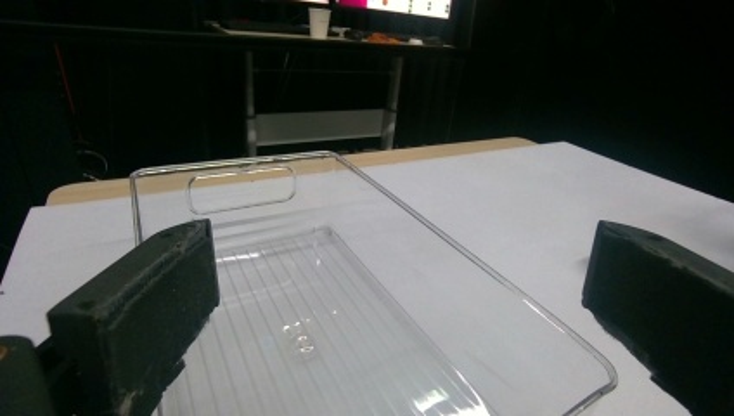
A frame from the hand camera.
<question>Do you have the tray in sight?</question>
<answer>yes</answer>
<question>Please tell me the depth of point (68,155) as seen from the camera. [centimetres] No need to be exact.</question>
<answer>Close to 122 centimeters.</answer>
